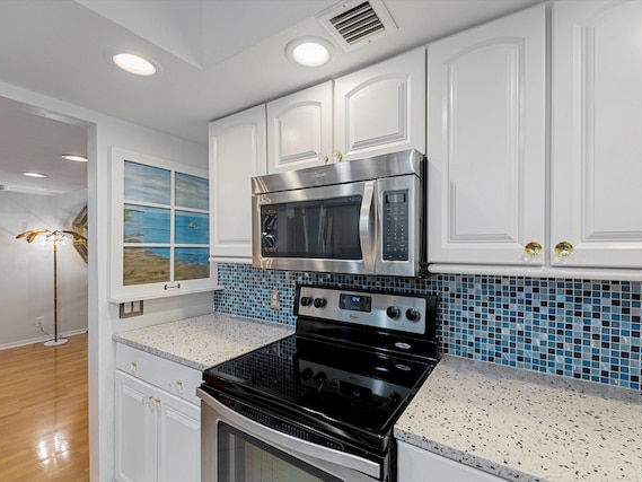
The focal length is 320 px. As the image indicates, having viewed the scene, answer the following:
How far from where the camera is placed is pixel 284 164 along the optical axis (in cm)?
148

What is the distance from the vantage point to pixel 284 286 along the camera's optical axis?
1860mm

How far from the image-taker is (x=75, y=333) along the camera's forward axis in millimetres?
5012

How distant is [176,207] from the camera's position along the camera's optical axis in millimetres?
2063

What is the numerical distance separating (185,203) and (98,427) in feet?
4.40

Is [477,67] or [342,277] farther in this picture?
[342,277]

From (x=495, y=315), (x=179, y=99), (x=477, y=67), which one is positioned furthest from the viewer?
(x=179, y=99)

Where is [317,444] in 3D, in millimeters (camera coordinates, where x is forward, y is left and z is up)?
(882, 8, -568)

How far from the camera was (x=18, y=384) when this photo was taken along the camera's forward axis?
10.8 feet

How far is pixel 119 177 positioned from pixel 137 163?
14cm

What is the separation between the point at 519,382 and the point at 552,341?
21 centimetres

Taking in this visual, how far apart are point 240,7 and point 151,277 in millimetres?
1487

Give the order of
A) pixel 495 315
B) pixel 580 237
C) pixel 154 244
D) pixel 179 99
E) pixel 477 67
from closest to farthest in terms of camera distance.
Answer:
pixel 580 237, pixel 477 67, pixel 495 315, pixel 179 99, pixel 154 244

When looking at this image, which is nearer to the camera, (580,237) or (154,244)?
(580,237)

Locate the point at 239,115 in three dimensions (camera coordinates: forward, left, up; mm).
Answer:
(1655, 419, 651)

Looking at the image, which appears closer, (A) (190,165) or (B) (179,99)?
(B) (179,99)

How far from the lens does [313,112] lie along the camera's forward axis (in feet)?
4.56

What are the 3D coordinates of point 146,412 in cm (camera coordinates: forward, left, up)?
(158, 85, -84)

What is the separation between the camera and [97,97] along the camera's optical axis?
1562mm

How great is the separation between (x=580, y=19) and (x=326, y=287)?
1.33 m

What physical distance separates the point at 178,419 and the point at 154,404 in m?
0.20

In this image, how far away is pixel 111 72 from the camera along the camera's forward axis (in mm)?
1337

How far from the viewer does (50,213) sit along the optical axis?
16.0ft
